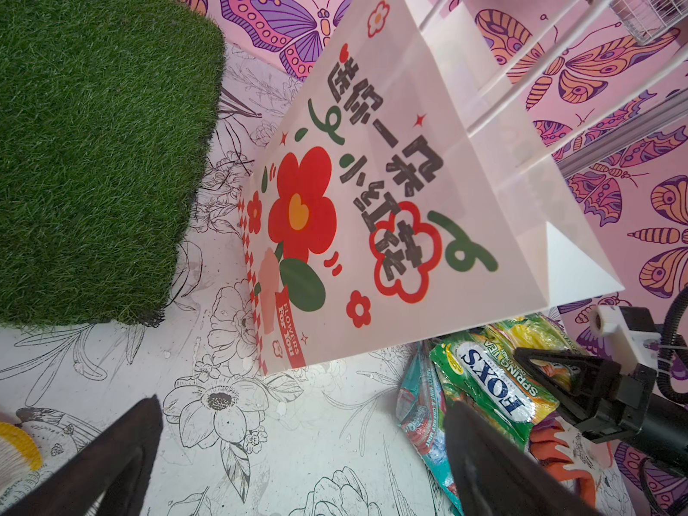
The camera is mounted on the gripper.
Query: How far away from the viewer does pixel (x=568, y=247) sit? Answer in a sentence.
Result: Its depth is about 15.9 cm.
Query: Please tell me the depth of pixel (x=481, y=494) as seen from the camera. Tell me briefly.
Result: About 9.1 cm from the camera.
Query: I'd like the distance from the camera to pixel (x=276, y=418). Tell me briefly.
Result: Close to 29.5 cm.
Query: Give the range difference of pixel (x=197, y=53) relative to pixel (x=310, y=264). Answer in a sentence.
Result: It's 17.0 cm farther away.
Query: At what distance from the camera does pixel (x=193, y=66) appear? Tell me briefly.
Result: Somewhere near 38.7 cm.
Query: How far away does pixel (x=130, y=465) sit from the point where this was shot? Tell me briefly.
Result: Maybe 6.9 cm.
